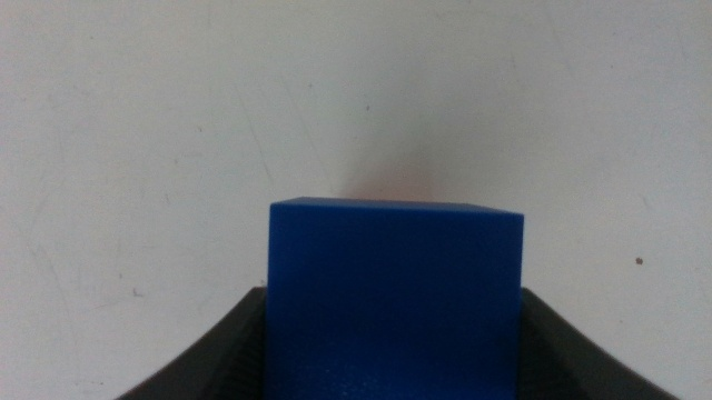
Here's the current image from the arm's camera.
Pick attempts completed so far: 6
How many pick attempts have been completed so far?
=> 6 pick attempts
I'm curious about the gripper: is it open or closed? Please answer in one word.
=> Closed
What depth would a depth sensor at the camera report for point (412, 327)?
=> 103mm.
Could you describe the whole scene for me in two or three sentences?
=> A dark blue block sits at the bottom centre of the view, between two black gripper fingers. Behind it is a plain whitish-grey surface marked with small specks and faint scratches, with a soft shadow just above the block.
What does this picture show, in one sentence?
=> It shows a blue block between the black fingers of a gripper, seen against a scuffed, pale surface.
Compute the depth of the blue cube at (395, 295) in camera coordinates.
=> 103mm.
